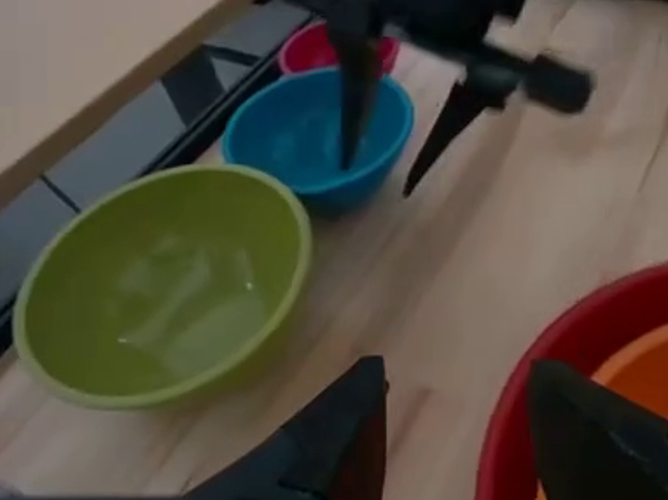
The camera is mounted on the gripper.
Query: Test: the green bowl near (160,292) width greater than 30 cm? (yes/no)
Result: no
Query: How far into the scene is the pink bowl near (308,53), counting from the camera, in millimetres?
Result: 584 mm
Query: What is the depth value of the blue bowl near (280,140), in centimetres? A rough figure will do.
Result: 48 cm
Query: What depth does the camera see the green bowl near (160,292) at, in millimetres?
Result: 400 mm
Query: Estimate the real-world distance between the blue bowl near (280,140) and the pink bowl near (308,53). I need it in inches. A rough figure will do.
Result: 6 in
